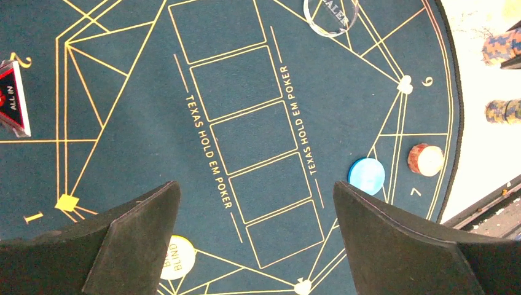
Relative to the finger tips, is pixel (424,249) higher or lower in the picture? lower
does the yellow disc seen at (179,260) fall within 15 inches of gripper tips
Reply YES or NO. YES
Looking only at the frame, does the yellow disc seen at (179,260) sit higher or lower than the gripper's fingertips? lower
